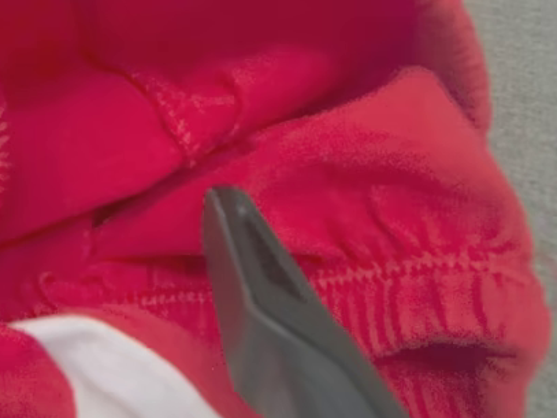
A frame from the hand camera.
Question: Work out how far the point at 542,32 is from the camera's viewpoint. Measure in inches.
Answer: 8.8

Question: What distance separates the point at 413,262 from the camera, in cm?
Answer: 11.8

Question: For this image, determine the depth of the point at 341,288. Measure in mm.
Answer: 119

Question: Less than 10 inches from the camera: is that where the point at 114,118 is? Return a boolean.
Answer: true

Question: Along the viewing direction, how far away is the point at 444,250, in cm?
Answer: 11.9

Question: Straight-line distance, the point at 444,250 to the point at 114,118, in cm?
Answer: 5.6

